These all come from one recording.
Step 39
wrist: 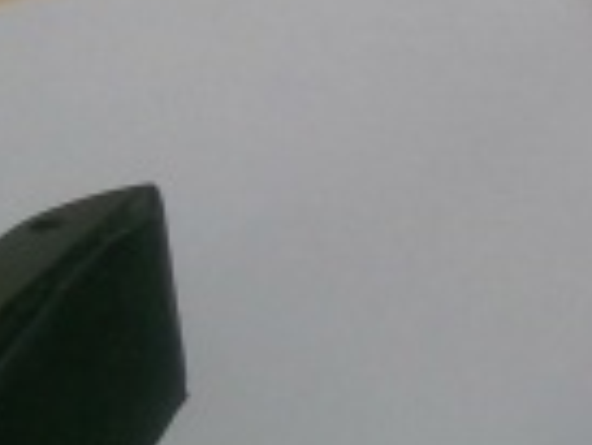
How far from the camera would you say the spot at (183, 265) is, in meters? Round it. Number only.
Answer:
0.29
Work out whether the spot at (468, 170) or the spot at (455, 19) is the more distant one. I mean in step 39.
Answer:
spot at (455, 19)
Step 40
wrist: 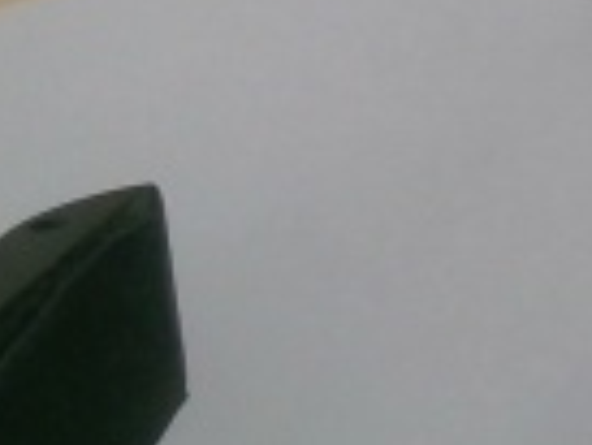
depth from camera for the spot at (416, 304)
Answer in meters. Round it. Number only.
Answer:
0.26
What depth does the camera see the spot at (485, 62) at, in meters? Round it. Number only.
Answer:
0.37
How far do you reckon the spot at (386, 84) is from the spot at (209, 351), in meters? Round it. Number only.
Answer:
0.14
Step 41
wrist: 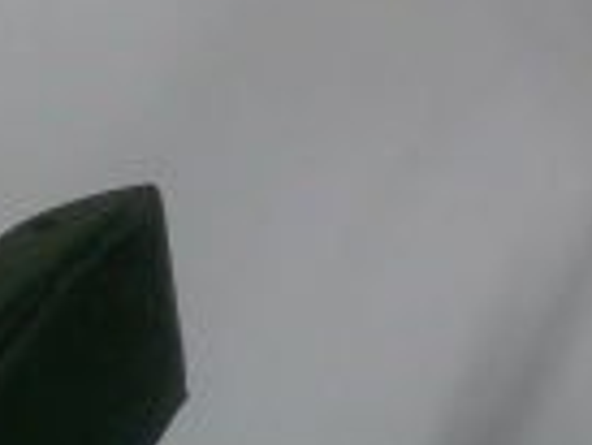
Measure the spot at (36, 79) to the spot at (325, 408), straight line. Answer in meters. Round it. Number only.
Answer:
0.11
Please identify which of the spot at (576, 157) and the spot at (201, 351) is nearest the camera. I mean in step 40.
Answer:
spot at (201, 351)
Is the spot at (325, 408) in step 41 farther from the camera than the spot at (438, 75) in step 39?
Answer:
no
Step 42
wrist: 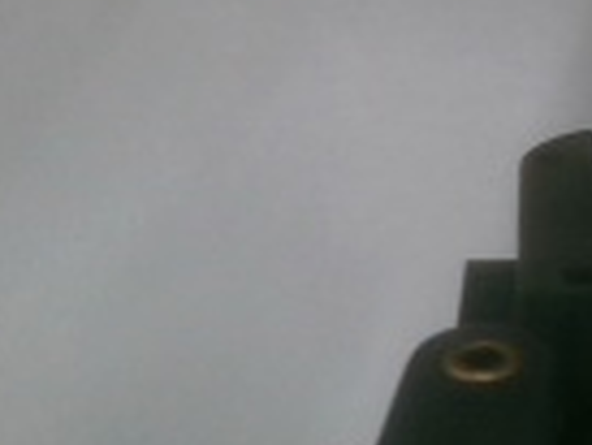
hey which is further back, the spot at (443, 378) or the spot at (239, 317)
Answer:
spot at (239, 317)
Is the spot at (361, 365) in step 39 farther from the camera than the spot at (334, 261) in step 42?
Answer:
yes
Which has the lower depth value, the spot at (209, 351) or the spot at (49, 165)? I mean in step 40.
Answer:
spot at (209, 351)
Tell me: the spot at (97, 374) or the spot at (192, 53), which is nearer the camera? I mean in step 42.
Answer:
spot at (97, 374)
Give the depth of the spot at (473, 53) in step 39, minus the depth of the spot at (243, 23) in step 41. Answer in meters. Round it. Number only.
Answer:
0.13
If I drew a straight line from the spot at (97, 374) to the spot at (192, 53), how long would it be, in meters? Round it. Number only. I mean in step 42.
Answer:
0.07
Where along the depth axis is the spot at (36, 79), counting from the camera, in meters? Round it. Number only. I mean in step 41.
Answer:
0.24
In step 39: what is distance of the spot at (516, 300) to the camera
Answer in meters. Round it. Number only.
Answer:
0.26
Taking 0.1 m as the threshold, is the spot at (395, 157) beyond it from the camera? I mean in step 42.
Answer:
yes
